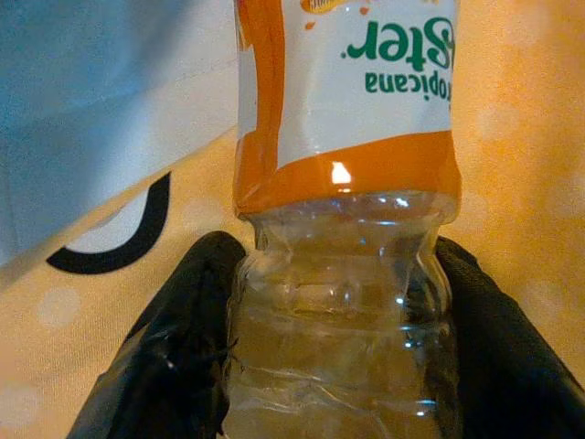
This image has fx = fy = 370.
Question: How far does point (x=254, y=310) sit from the plastic bottle at (x=343, y=183)?
(A) 3.4cm (B) 5.6cm (C) 2.1cm
Answer: A

Question: The plastic bottle at (x=343, y=183) — depth?
(A) 6.5cm (B) 3.0cm
Answer: A

Question: At what distance from the camera does point (x=457, y=322) appear?
(A) 1.7cm (B) 3.5cm (C) 15.2cm (D) 7.3cm
Answer: D

Question: What is the depth value of point (x=343, y=165)?
(A) 2.5cm (B) 4.0cm (C) 10.7cm (D) 6.6cm
Answer: D

Question: What's the as-the-crow-flies distance from point (x=343, y=165) to point (x=271, y=378)?
(A) 1.5cm (B) 4.6cm (C) 2.7cm
Answer: B

Question: What depth does the camera see point (x=521, y=55) at?
(A) 4.4cm (B) 7.2cm (C) 11.5cm
Answer: C

Question: What distance separates point (x=271, y=378) from the camera?
(A) 7.7cm (B) 16.0cm (C) 3.7cm (D) 32.9cm
Answer: A

Question: Now find how far point (x=311, y=366) is from point (x=521, y=55).
(A) 4.5cm (B) 11.2cm (C) 7.1cm (D) 2.9cm
Answer: B

